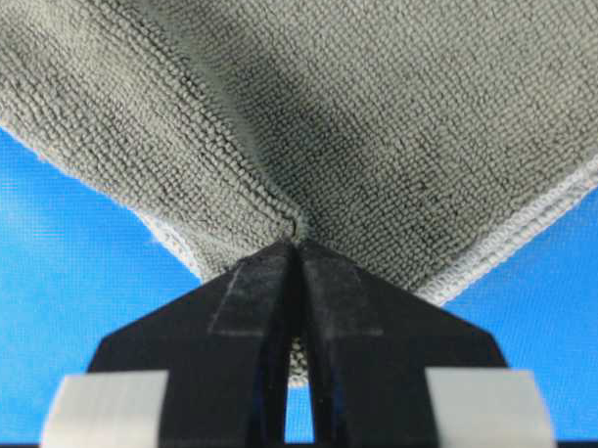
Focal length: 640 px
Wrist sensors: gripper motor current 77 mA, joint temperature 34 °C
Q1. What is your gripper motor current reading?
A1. The gripper motor current is 77 mA.

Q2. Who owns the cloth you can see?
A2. I can't tell from the photo

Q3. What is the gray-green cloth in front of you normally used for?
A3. Drying or wiping things

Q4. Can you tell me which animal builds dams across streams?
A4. The beaver

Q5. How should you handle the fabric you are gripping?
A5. Pinch it firmly but gently, and lift it slowly so its loops don't snag.

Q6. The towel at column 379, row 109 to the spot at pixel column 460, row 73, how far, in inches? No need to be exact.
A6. Approximately 1 inch.

